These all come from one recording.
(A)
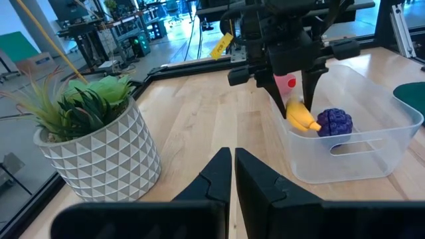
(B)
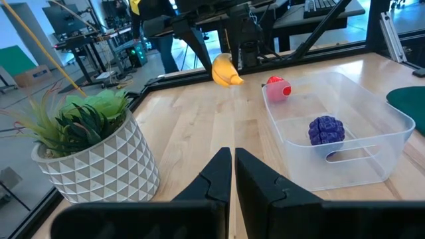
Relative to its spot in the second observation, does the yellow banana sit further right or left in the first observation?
Right.

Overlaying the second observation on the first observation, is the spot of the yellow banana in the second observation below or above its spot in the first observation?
Above.

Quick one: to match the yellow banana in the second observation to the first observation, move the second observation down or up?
Down.

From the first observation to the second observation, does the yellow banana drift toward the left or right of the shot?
Left.

